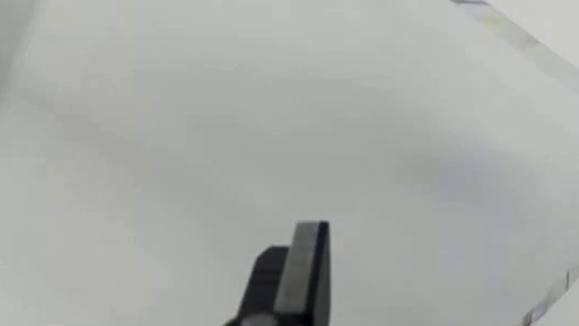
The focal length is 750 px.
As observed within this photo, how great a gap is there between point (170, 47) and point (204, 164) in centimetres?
3.9

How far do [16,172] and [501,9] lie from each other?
182 mm

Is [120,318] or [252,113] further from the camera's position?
[120,318]

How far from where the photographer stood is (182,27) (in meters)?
0.241

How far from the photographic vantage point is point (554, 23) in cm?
26.6

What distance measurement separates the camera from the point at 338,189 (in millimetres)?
232

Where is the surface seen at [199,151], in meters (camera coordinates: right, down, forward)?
(-0.029, -0.004, 0.250)

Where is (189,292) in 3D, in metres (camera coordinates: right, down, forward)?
(-0.033, 0.044, 0.263)

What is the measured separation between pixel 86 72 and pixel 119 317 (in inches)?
3.42

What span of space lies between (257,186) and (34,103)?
0.274 feet

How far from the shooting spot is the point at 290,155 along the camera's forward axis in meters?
0.237

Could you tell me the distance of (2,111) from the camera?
271 millimetres

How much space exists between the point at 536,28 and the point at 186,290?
157 mm

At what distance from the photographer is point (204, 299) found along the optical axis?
0.261 m

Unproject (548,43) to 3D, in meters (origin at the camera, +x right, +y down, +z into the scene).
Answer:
(0.097, -0.045, 0.271)

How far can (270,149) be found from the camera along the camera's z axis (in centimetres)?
23.9

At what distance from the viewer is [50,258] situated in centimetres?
28.1

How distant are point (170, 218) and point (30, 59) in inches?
2.77

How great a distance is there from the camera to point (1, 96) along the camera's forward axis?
0.882ft
